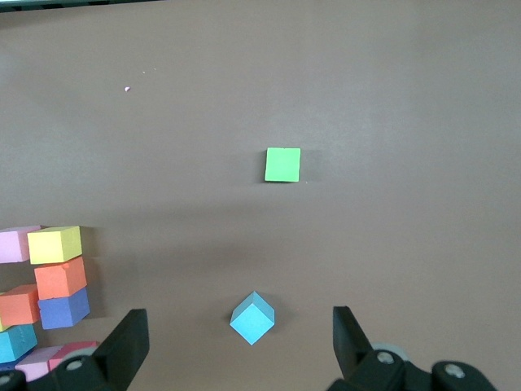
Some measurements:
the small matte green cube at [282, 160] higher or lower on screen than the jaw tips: higher
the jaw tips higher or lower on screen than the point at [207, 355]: higher
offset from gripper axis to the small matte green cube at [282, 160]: 51 millimetres to the right, 77 millimetres up
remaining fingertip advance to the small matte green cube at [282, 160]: 402 millimetres
